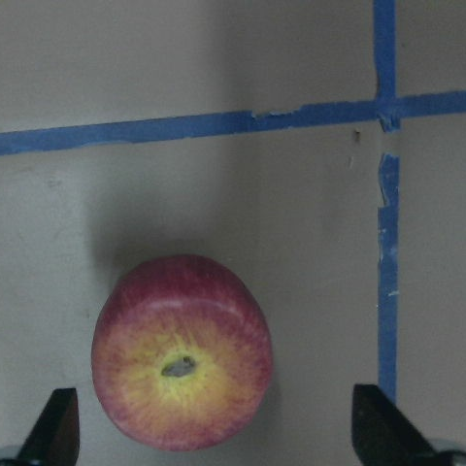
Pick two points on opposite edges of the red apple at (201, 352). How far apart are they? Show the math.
True span ≈ 6.8 cm
Opposite edges: (92, 352), (271, 352)
Apparent span = 271 - 92 = 179 px
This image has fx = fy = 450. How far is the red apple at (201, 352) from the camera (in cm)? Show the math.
Distance from the camera = focal length × true span / apparent span = 450 × 6.8 / 179 = 17.1 cm
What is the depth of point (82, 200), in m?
0.210
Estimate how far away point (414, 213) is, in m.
0.217
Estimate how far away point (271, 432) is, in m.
0.241
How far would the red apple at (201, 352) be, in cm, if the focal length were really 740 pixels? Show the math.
Distance from the camera = focal length × true span / apparent span = 740 × 6.8 / 179 = 28.1 cm
